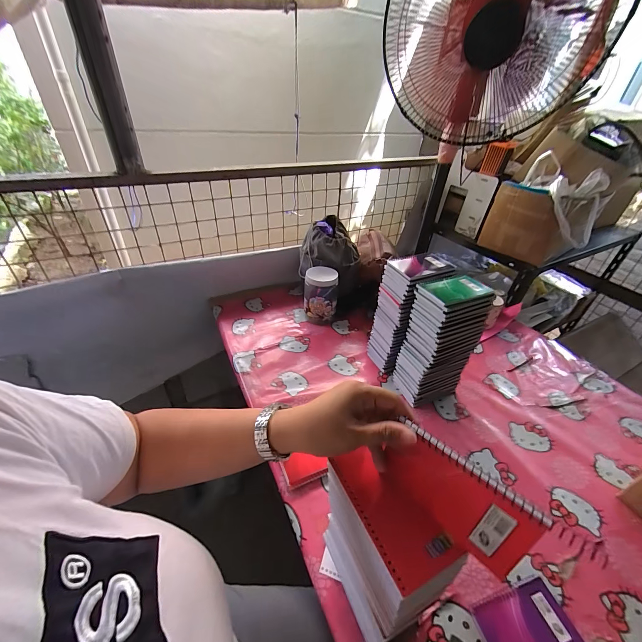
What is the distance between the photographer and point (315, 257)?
94.7 cm

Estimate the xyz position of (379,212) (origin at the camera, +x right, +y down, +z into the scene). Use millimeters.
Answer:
(234, -434, 1206)

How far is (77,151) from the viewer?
1674 millimetres

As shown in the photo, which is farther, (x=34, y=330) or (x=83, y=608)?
(x=34, y=330)

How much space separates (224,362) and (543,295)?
4.379ft

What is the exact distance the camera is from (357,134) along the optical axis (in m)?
2.47

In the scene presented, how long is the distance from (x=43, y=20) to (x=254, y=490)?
2192 mm

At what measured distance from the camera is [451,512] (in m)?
0.28

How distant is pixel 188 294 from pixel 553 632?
1062mm

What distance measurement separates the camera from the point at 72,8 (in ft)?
1.72

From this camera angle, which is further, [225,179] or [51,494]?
[225,179]

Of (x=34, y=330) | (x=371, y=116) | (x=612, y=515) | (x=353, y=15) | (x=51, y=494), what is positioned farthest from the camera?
(x=371, y=116)

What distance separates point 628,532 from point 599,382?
386 mm

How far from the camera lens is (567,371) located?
0.83 meters

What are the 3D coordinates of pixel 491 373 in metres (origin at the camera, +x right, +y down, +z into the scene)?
(0.456, 0.140, 0.805)

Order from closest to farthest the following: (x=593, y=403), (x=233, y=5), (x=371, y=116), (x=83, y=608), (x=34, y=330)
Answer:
(x=83, y=608)
(x=593, y=403)
(x=34, y=330)
(x=233, y=5)
(x=371, y=116)

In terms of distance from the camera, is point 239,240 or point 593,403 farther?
point 239,240

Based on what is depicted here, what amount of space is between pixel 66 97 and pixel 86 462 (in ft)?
6.71

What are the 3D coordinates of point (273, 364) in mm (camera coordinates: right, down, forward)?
(-126, 113, 792)

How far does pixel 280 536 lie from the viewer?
1.05 m

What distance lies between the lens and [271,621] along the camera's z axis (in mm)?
431

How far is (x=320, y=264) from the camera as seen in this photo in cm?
94.0

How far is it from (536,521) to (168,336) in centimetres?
101.8
